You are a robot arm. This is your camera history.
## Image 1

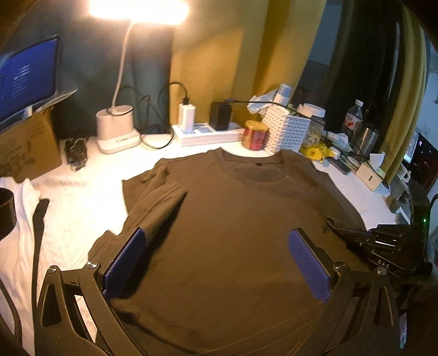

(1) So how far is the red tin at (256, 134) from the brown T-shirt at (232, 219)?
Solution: Approximately 23.2 cm
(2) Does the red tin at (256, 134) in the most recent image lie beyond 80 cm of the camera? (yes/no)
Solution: No
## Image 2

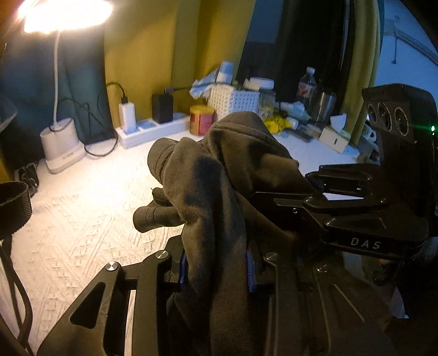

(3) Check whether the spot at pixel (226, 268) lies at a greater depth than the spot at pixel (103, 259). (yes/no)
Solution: No
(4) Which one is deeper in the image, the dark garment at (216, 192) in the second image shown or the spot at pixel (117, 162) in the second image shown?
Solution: The spot at pixel (117, 162) in the second image shown
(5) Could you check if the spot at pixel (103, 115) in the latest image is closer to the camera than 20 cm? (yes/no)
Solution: No
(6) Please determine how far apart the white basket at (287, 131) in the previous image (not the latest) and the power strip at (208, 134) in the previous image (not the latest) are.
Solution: Approximately 18.9 cm
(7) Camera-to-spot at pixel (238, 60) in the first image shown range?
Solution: Approximately 30.2 cm
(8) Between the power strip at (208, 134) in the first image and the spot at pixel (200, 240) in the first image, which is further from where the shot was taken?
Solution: The power strip at (208, 134) in the first image
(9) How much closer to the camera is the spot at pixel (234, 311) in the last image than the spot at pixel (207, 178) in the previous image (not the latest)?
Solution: 22.9 cm
